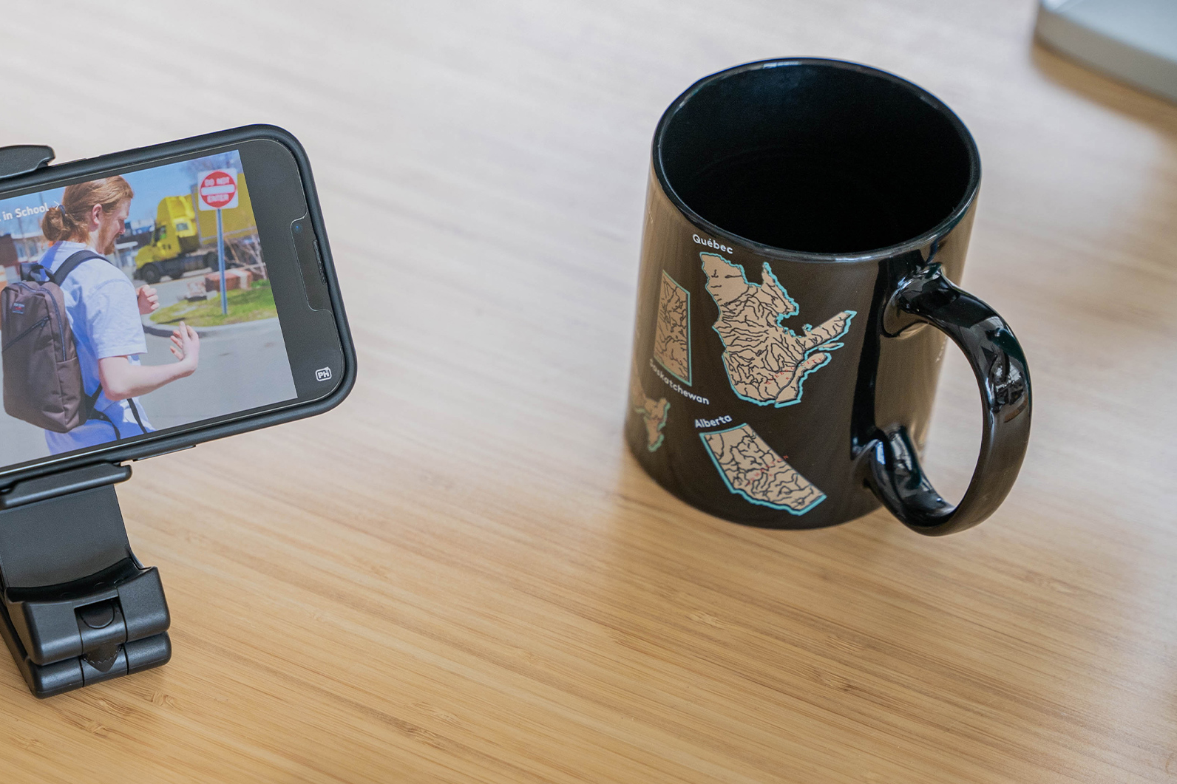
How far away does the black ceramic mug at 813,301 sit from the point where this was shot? Close to 51.0 cm.
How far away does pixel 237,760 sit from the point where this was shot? Close to 53.1 cm.
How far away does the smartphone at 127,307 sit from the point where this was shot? Close to 53.3 cm.
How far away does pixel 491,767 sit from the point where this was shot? Close to 52.9 cm.
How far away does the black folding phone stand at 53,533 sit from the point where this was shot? Close to 53.5 cm.
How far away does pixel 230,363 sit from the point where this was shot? Close to 53.8 cm.
